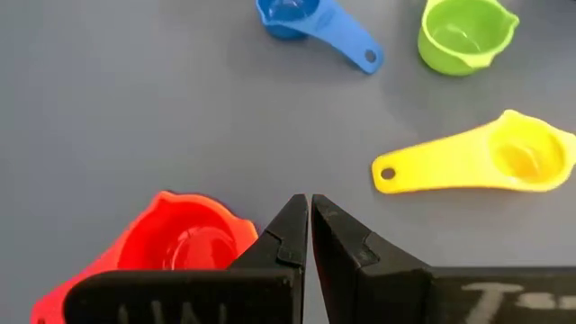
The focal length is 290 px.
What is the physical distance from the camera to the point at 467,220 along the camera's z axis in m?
0.212

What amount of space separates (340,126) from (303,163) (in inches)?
1.76

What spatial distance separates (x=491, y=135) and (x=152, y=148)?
27.2 cm

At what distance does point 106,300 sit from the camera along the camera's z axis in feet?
0.115

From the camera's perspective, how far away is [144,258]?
0.595 ft

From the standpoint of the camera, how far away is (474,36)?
25.0cm

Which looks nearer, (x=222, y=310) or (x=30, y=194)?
(x=222, y=310)

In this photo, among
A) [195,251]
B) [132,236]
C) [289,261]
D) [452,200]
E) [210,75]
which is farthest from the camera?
[210,75]

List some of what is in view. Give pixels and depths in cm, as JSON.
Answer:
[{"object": "red cup", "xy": [180, 243], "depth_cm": 19.6}]

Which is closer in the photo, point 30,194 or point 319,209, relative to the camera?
point 319,209

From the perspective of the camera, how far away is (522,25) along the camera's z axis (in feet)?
0.860

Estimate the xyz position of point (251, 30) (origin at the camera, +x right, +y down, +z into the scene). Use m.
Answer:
(-0.035, -0.132, 0.296)

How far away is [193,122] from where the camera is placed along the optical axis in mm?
266

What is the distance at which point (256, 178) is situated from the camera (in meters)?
0.241

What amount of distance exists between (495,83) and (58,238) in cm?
38.8

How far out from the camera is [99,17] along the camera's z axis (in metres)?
0.329

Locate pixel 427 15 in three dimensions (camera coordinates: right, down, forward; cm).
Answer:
(11.5, -11.9, 23.9)

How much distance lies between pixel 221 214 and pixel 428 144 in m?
0.157
